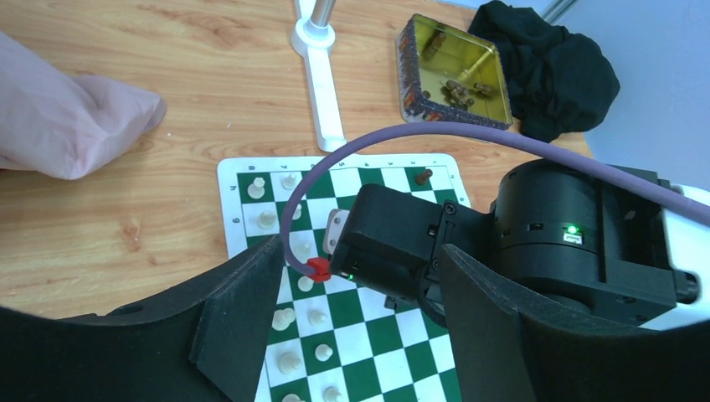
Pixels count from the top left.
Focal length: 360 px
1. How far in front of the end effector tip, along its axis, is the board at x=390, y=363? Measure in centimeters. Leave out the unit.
3.7
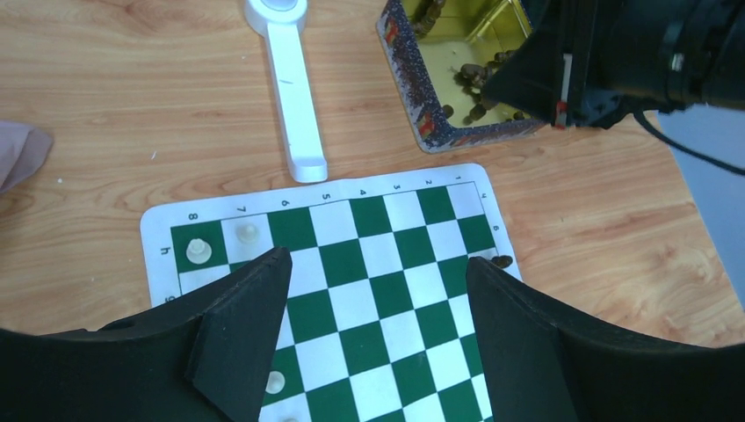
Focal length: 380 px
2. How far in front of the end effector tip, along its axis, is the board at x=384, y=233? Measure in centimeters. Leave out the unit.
13.4
